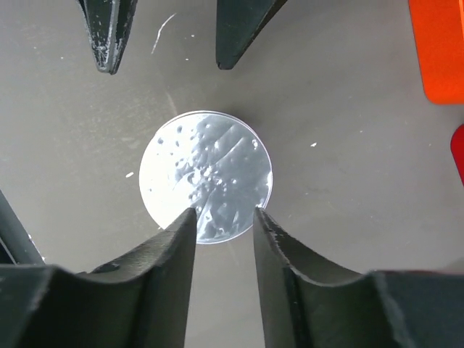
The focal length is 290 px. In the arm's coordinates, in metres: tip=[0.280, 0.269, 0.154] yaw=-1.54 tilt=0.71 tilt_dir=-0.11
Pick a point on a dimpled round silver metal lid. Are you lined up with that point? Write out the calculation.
Dimpled round silver metal lid: pixel (206, 162)
Spot straight below the gripper: (219, 199)
Gap right in the picture ≈ -0.007 m
Gap up in the picture ≈ 0.023 m
Picture right, in the arm's axes = (cos(yaw), sin(yaw)) = (cos(-1.54), sin(-1.54)) = (0.031, -1.000)
Picture up, in the arm's axes = (-sin(yaw), cos(yaw)) = (1.000, 0.031)
Move = gap right × picture right + gap up × picture up = -0.007 × (0.031, -1.000) + 0.023 × (1.000, 0.031) = (0.023, 0.008) m
Goal = tip + move = (0.280, 0.269) + (0.023, 0.008) = (0.303, 0.277) m
Distance to move = √(0.023² + 0.008²) = 0.024 m
Lined up (within 0.02 m)? 0.024 ≥ 0.02, so no
